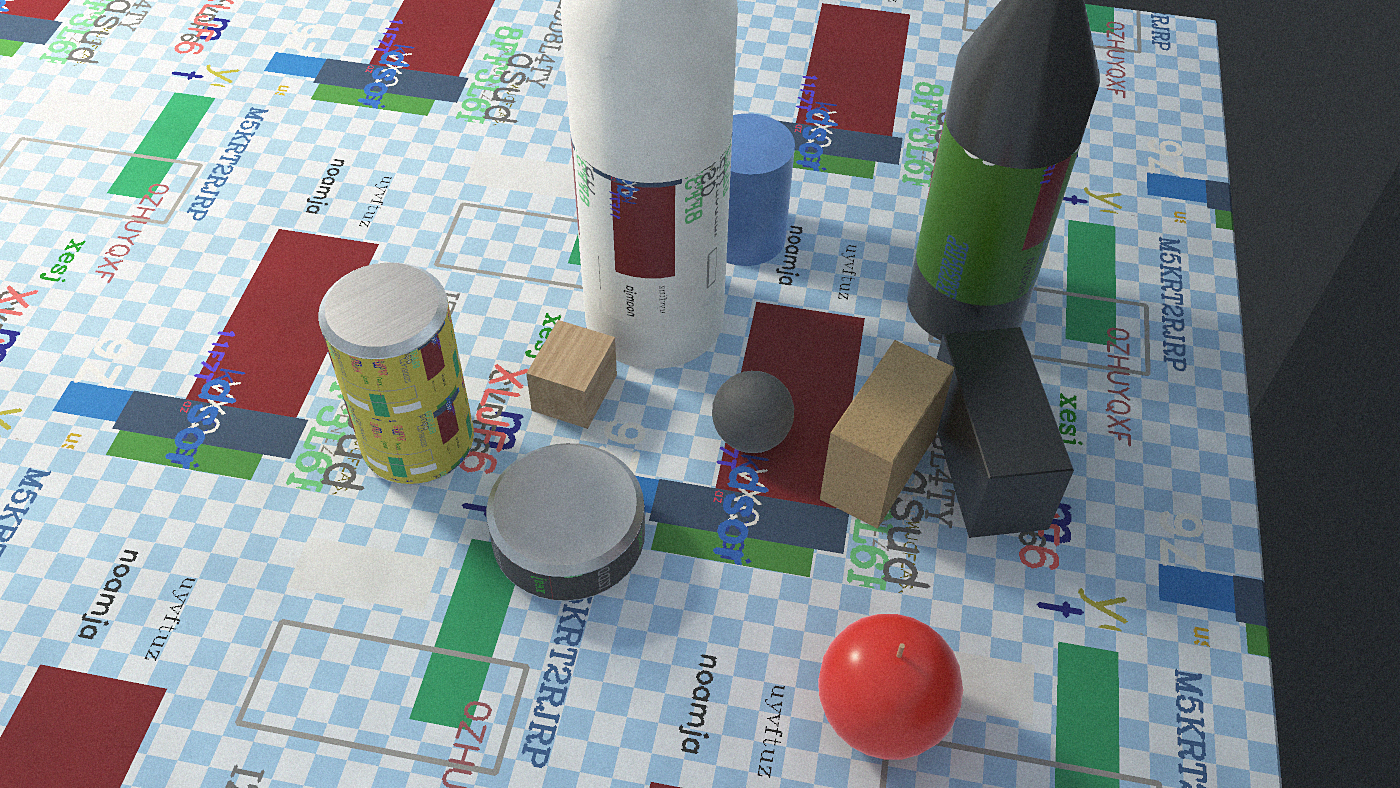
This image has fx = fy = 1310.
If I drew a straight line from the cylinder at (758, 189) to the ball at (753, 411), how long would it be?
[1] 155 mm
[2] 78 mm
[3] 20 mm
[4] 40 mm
1
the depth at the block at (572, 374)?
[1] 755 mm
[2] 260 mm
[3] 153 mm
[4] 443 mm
1
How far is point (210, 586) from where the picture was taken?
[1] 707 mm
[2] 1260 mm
1
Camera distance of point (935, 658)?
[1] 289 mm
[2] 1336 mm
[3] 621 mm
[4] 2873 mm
3
